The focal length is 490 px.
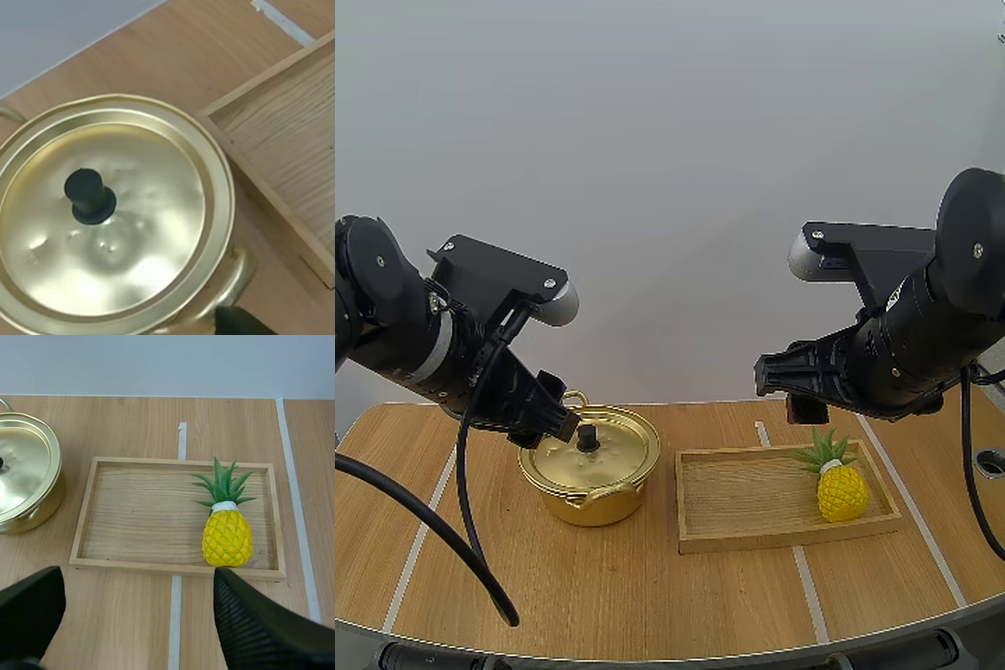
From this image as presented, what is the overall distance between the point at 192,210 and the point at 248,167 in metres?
0.081

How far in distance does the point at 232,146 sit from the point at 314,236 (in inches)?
3.47

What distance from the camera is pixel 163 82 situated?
436mm

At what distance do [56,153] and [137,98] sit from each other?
0.065 meters

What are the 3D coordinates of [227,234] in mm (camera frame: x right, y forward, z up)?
(33, 274, -38)

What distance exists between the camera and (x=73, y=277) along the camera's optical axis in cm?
27.7

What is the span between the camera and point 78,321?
26.2 centimetres

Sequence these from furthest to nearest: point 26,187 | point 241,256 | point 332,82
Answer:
point 332,82 > point 26,187 > point 241,256

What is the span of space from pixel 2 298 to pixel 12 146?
10.5 cm

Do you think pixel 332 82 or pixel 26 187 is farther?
pixel 332 82

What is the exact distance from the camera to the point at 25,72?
0.451 metres

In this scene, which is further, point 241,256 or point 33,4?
point 33,4

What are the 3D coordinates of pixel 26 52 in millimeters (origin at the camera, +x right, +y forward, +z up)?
(-127, 437, 103)

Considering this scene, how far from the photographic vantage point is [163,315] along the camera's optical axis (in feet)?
0.842

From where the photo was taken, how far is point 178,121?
1.046 ft

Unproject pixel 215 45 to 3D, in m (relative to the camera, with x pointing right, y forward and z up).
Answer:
(0.042, 0.449, 0.109)

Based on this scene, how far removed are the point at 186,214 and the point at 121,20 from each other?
259 mm

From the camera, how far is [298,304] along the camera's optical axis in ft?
1.057

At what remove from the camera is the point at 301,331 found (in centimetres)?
31.3

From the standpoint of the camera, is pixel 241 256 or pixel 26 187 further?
pixel 26 187

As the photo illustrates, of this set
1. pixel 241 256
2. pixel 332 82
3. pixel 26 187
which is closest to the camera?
pixel 241 256

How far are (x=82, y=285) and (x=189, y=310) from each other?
0.065 meters

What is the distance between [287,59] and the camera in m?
0.399
